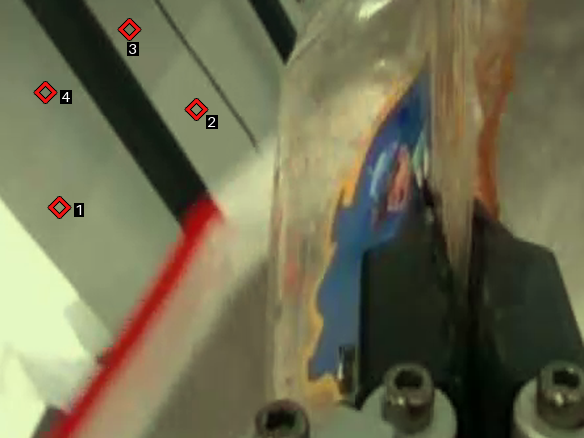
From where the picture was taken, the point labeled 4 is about 89 centimeters away.
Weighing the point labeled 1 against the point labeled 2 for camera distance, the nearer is the point labeled 1.
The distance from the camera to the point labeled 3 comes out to 104 centimeters.
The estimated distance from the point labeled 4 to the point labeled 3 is 19 centimeters.
